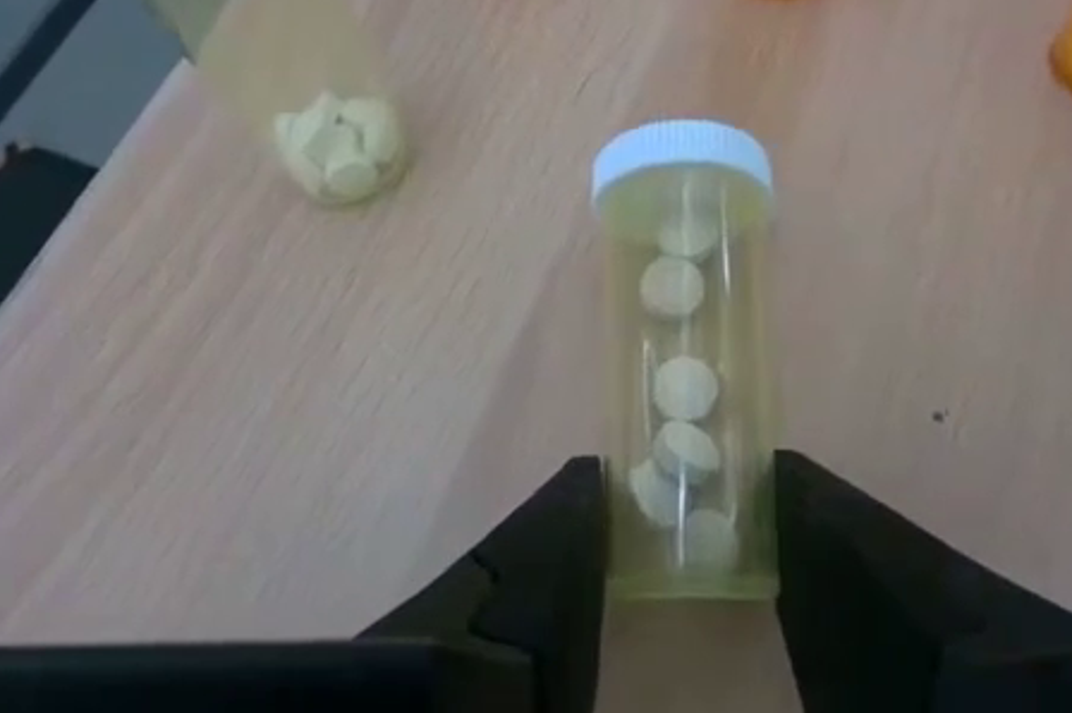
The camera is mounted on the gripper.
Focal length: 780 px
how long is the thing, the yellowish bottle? 64 millimeters
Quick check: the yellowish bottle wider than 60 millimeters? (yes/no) No
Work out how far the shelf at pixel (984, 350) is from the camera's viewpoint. 116 millimeters
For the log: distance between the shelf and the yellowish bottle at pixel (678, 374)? 47 millimeters
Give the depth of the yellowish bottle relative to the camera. 112 millimeters
